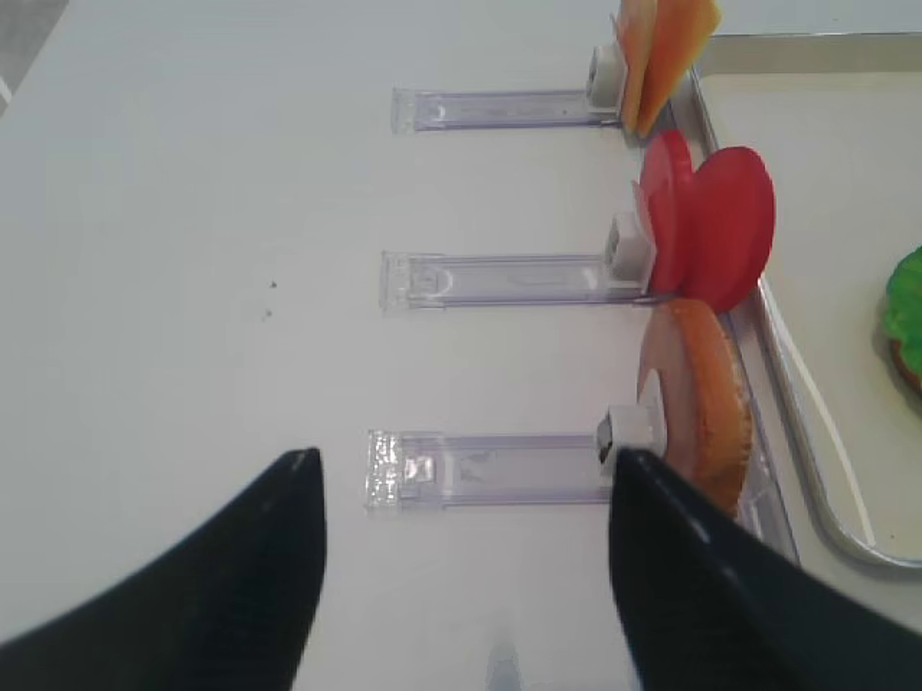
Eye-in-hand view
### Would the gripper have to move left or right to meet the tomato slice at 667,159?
Right, that's it.

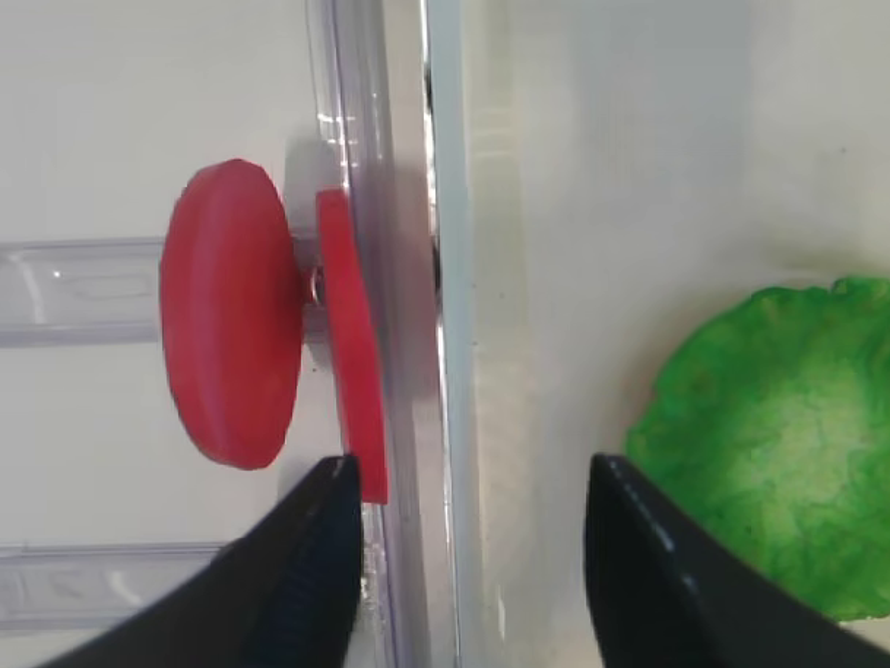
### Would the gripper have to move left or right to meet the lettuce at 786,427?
Right, that's it.

